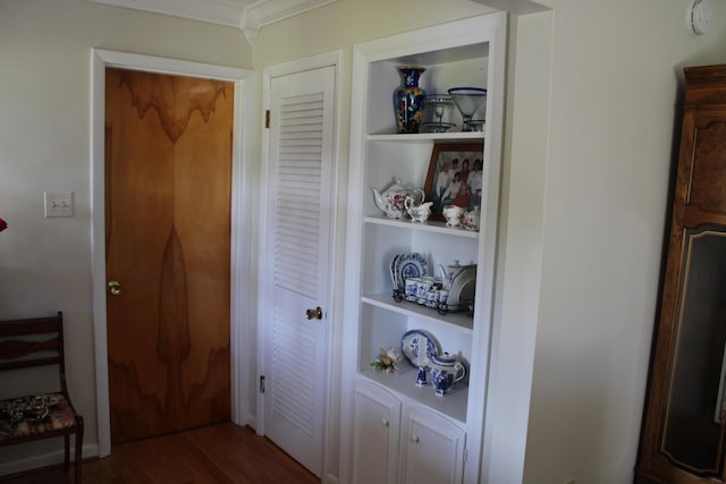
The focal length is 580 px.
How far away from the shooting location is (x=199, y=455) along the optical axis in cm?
311

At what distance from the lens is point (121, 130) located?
302 centimetres

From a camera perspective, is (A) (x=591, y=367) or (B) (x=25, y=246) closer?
(A) (x=591, y=367)

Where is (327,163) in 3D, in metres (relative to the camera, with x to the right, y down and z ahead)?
(-0.16, -0.36, 2.69)

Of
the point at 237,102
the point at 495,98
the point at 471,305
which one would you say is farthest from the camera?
the point at 237,102

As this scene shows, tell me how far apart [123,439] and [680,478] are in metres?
2.72

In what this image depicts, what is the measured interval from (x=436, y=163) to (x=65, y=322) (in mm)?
1933

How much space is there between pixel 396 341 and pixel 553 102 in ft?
4.51

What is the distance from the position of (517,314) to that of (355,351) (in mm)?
953

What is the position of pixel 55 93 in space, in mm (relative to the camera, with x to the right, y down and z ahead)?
(-1429, -689, 2703)

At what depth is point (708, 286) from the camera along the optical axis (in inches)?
84.8

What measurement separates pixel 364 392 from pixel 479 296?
2.62 feet

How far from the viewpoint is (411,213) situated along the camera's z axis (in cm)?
232

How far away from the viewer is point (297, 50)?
2854mm

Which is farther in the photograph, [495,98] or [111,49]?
[111,49]

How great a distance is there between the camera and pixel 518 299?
1.76m

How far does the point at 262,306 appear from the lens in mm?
3234

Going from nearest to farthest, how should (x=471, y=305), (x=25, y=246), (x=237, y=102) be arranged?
1. (x=471, y=305)
2. (x=25, y=246)
3. (x=237, y=102)

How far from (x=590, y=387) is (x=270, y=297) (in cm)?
173

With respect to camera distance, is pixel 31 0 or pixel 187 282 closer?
pixel 31 0

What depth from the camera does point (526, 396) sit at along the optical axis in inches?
69.2

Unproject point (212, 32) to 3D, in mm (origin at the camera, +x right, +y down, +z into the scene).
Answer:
(-797, -1113, 3090)

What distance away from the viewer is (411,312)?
2258 mm
